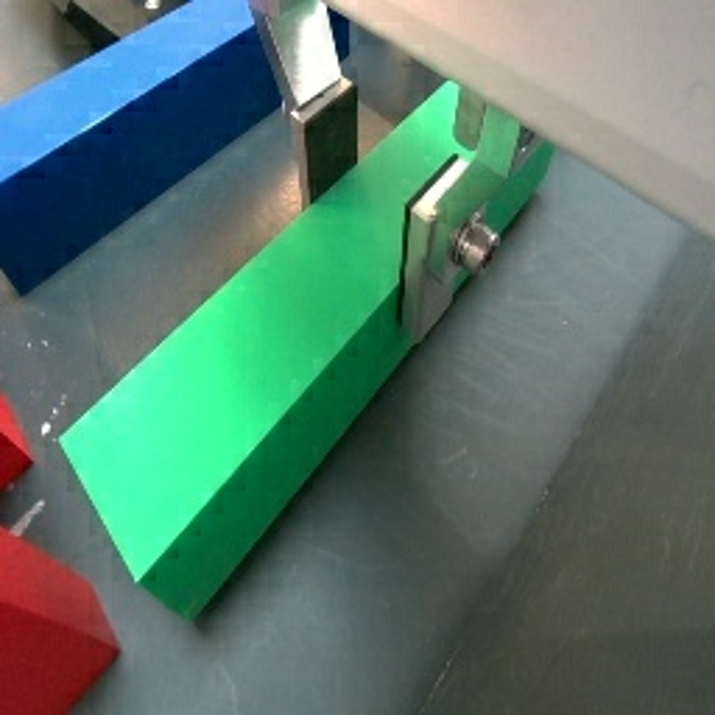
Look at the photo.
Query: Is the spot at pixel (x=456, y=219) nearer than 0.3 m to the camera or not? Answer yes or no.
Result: Yes.
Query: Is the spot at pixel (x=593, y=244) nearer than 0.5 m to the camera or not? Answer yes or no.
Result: Yes.
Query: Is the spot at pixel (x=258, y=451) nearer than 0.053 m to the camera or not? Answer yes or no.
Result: No.
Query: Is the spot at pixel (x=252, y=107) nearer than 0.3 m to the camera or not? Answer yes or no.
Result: Yes.
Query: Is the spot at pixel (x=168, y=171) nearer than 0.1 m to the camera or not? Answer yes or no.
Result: No.
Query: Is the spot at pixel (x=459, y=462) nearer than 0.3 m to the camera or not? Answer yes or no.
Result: Yes.
